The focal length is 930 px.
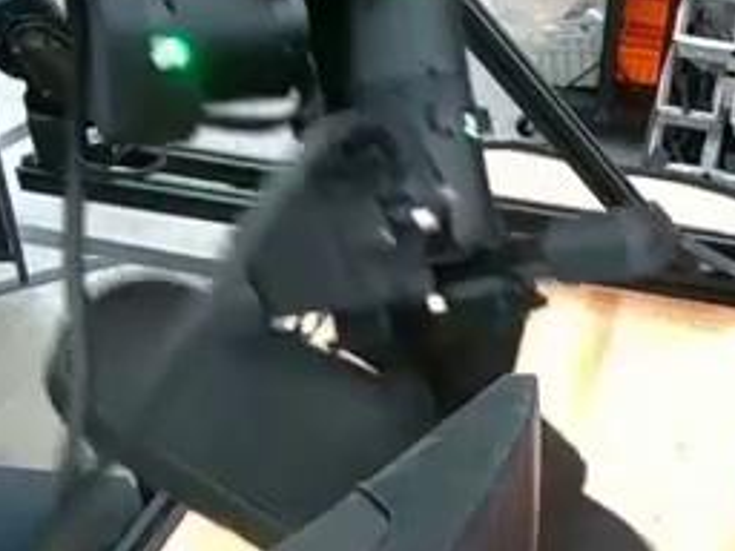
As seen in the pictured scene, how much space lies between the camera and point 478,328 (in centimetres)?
33.3

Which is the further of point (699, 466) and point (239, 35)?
point (699, 466)

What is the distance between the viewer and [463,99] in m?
0.331

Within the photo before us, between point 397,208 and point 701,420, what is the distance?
1.014ft

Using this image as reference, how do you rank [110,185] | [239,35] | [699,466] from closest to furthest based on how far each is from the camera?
[239,35] < [699,466] < [110,185]

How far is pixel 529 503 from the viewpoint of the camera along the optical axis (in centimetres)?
9.5

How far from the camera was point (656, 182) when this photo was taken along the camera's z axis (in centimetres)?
76.4

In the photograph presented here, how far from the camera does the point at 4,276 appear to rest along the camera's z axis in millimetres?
2175

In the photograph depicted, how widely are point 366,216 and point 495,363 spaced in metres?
0.082

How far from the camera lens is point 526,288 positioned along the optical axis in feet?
1.081

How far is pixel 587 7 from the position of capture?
2.803 meters

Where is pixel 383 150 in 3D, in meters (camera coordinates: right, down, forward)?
(0.006, -0.040, 0.307)

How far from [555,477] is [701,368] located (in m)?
0.202

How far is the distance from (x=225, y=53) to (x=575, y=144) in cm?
34.2

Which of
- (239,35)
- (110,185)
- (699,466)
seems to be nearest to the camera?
(239,35)

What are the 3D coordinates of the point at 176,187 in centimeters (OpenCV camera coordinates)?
(-13.8, -6.7, 75.0)

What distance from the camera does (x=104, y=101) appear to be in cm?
30.7

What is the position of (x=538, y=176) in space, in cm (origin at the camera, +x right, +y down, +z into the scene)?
(14.0, -8.1, 75.2)

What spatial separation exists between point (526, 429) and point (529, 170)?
0.685m

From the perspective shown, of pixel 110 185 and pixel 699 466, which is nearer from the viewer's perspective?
pixel 699 466

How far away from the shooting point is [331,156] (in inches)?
11.91

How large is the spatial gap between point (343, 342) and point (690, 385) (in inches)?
11.20
